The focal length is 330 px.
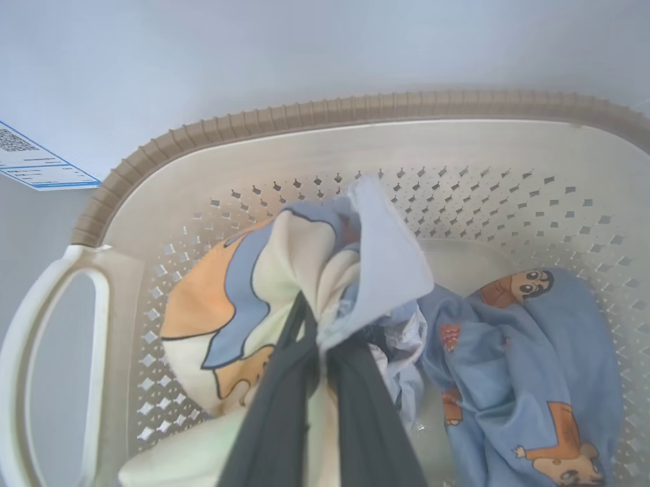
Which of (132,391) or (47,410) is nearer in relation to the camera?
(132,391)

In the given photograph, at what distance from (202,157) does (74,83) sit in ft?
0.216

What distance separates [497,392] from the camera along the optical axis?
150 mm

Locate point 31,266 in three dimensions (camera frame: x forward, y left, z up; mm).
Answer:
(307, 275, -21)

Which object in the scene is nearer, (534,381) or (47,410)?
(534,381)

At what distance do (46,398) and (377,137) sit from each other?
346 millimetres

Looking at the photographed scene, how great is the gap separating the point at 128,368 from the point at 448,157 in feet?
0.662

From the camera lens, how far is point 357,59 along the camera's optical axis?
5.70 inches

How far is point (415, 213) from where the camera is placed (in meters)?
0.243

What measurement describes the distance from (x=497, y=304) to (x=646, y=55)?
14.1 cm

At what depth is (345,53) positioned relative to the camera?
0.462 ft

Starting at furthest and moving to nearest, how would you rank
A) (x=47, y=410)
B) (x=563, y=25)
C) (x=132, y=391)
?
1. (x=47, y=410)
2. (x=132, y=391)
3. (x=563, y=25)

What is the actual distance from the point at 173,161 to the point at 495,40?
155 mm

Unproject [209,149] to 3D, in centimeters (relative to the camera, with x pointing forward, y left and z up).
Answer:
(15.9, 5.5, 4.5)

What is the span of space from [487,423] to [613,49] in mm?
179

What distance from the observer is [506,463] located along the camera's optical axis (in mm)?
149

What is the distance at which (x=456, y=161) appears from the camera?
0.605ft

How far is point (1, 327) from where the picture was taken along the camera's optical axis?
29.7 centimetres

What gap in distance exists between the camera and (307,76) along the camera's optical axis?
0.504 feet

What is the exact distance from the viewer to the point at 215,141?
0.158 m

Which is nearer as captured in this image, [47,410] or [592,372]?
[592,372]

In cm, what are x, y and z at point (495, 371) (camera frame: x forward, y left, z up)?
(15.2, -7.8, -5.9)

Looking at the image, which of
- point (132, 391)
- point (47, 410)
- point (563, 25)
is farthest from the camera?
point (47, 410)
